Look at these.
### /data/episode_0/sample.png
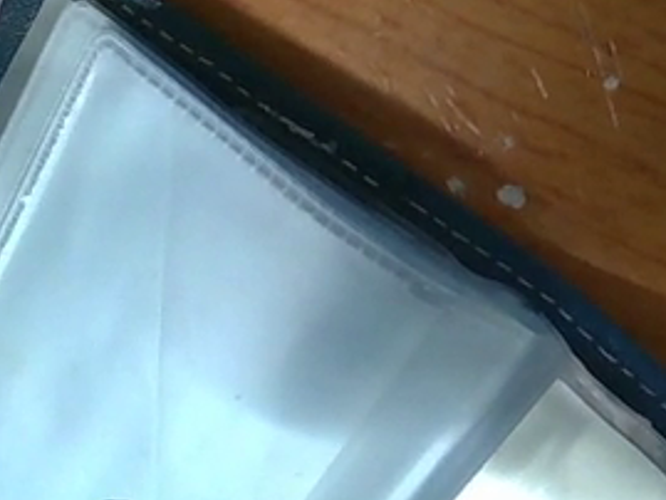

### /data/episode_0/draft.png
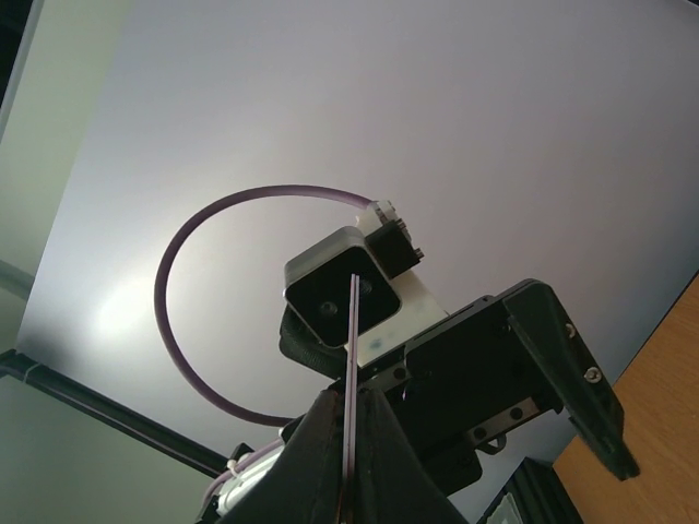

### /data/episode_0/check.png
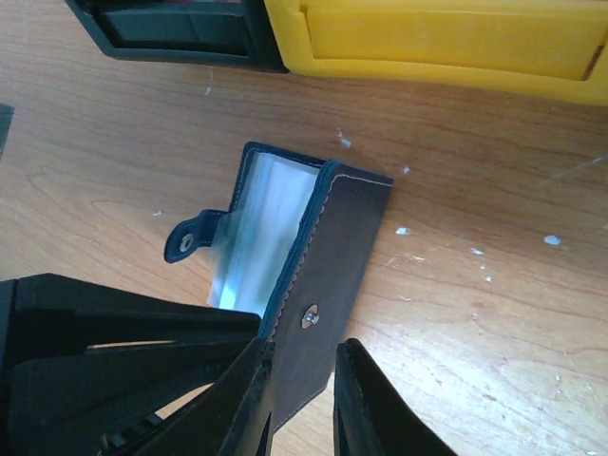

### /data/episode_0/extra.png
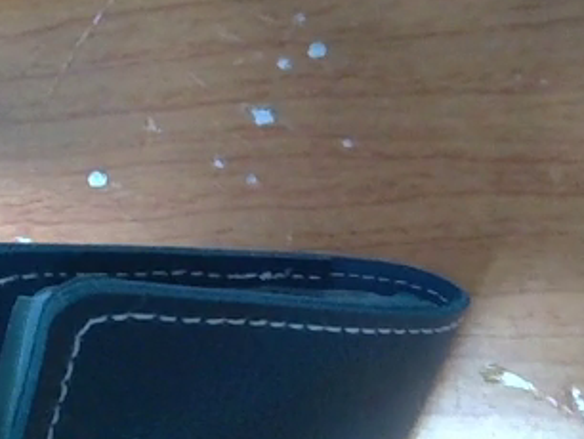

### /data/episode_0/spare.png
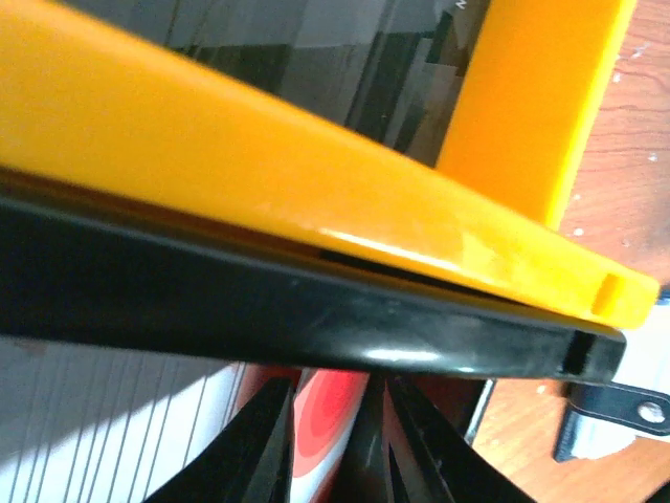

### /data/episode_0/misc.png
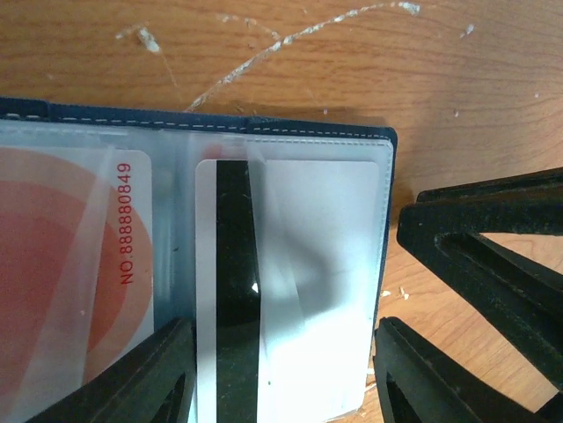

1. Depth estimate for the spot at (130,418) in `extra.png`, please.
Around 83 millimeters.
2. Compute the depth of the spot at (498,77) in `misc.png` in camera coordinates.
Around 151 millimeters.
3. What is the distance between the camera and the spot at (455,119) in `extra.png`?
Around 125 millimeters.
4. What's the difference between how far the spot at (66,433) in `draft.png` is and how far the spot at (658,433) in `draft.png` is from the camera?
Around 291 millimeters.
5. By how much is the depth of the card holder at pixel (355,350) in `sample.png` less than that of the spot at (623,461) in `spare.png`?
187 millimeters.
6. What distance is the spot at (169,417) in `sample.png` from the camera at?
Around 123 millimeters.
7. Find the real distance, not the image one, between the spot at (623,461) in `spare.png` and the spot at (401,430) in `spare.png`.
Around 323 millimeters.
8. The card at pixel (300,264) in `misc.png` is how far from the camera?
Around 101 millimeters.
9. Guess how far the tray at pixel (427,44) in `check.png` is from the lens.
Around 120 millimeters.
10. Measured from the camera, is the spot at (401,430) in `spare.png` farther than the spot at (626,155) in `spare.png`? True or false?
False.
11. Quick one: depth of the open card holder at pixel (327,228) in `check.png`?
Around 129 millimeters.
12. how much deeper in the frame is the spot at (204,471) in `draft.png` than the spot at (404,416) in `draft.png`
Around 578 millimeters.
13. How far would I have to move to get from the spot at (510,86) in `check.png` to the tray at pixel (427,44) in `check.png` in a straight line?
Around 30 millimeters.
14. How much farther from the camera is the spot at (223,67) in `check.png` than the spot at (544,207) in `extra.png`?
87 millimeters.
